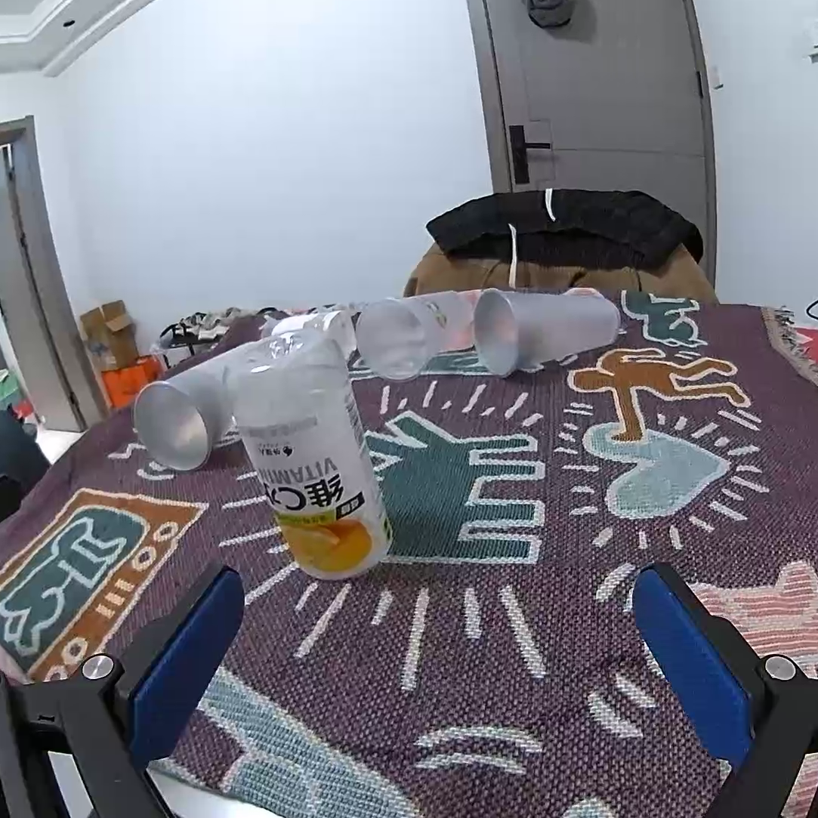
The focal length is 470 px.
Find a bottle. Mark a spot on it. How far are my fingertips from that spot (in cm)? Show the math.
Where the fingertips would meet: at (439, 561), depth ≈ 12.9 cm
Bottle: at (292, 400), depth ≈ 20.0 cm
Forward = object depth - fingertip depth = 20.0 - 12.9 = 7.1 cm
Right of the fingertips ≈ -6.5 cm
Down from the fingertips ≈ -5.1 cm
Total distance = √(forward² + right² + down²) = √(7.1² + (-6.5)² + (-5.1)²) = 10.9 cm
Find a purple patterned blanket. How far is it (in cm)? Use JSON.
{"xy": [468, 703], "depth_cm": 18.0}
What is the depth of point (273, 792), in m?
0.143
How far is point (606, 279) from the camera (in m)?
0.703
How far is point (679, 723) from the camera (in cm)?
14.9
